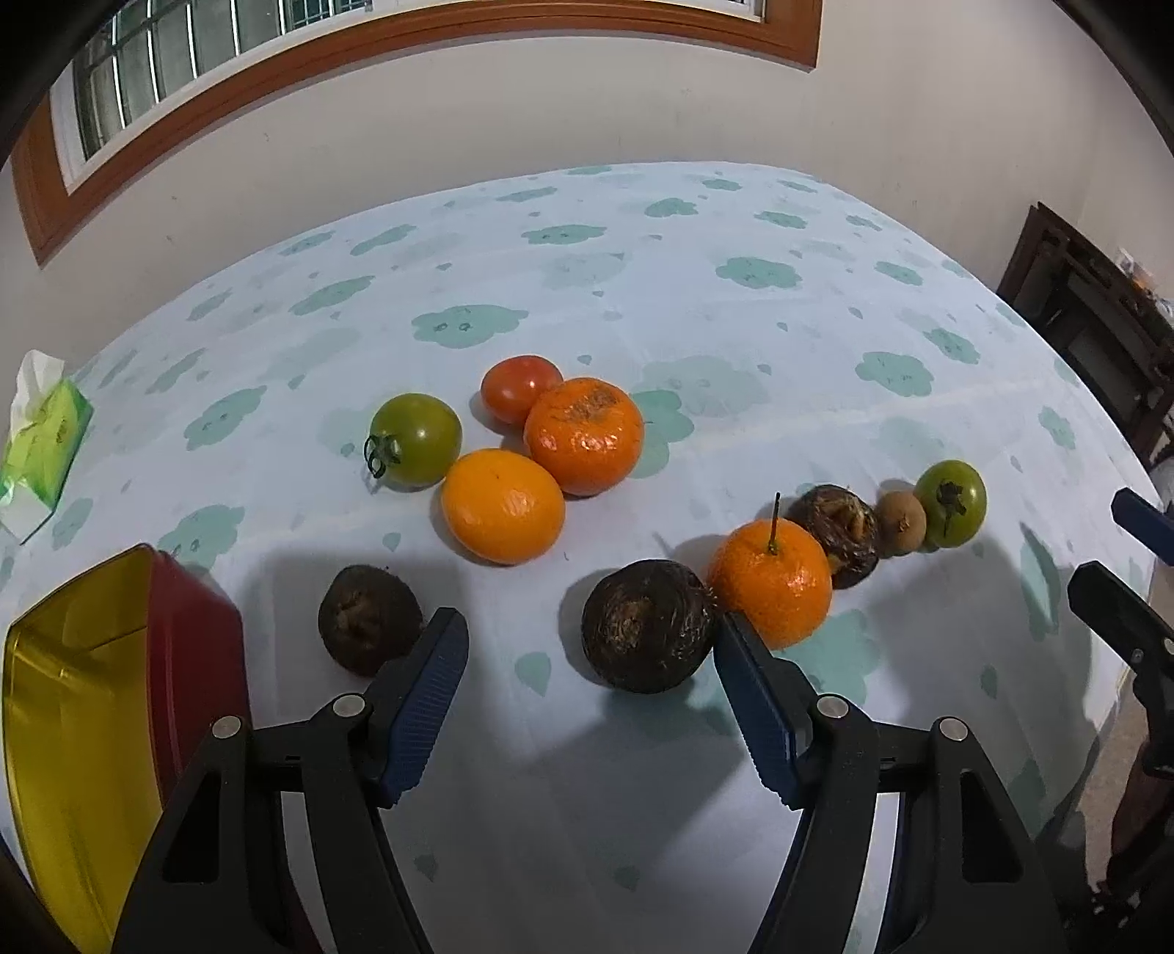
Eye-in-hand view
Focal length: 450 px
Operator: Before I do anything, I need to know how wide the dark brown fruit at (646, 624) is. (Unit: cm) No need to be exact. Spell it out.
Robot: Four centimetres
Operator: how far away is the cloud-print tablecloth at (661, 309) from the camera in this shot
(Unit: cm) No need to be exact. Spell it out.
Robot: Twenty-five centimetres
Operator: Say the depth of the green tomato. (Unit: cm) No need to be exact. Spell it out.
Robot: Thirteen centimetres
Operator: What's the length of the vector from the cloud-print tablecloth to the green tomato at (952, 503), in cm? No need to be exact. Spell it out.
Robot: Nineteen centimetres
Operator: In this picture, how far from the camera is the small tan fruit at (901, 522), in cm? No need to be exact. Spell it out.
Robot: Fourteen centimetres
